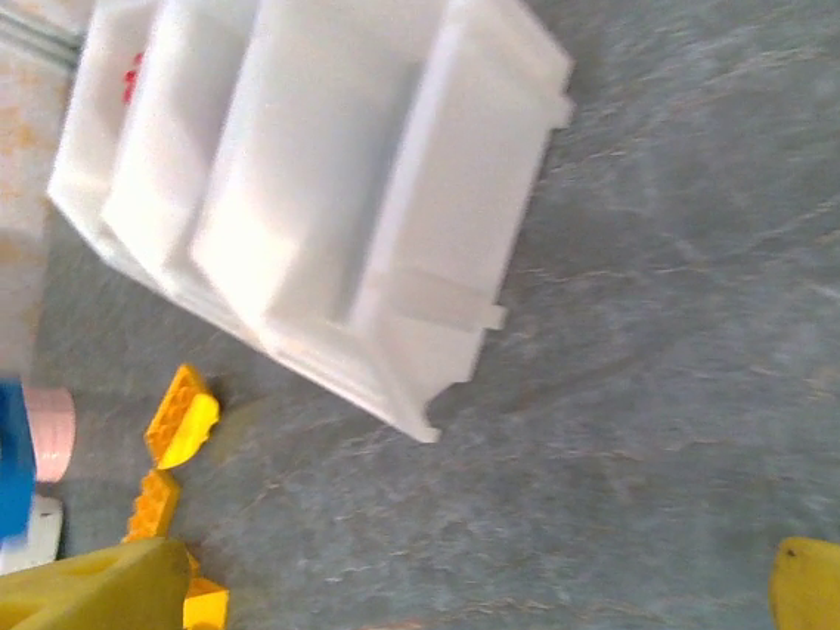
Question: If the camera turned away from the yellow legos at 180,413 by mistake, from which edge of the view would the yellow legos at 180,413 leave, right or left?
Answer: left

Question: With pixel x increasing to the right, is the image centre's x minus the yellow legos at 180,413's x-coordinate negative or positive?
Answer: positive

